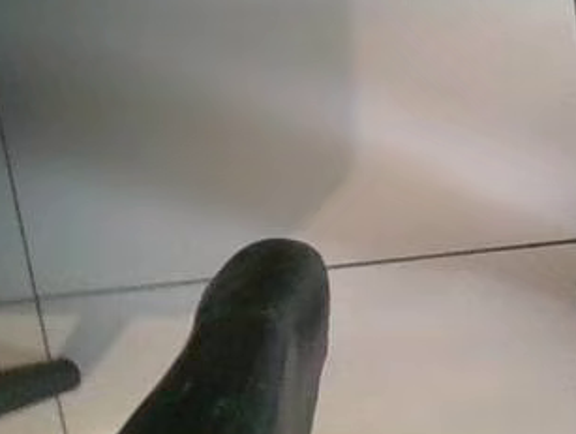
Prompt: nearer the camera? pixel [550, 98] or pixel [51, 337]
Response: Pixel [550, 98]

Prompt: Does the camera see pixel [535, 156] at a greater distance than pixel [81, 352]? Return a boolean.
Response: False

Prompt: Please determine how far apart pixel [550, 98] and pixel [558, 265] are.
Response: About 13.4 cm

Prompt: Pixel [342, 68] — depth?
Response: About 63.8 cm

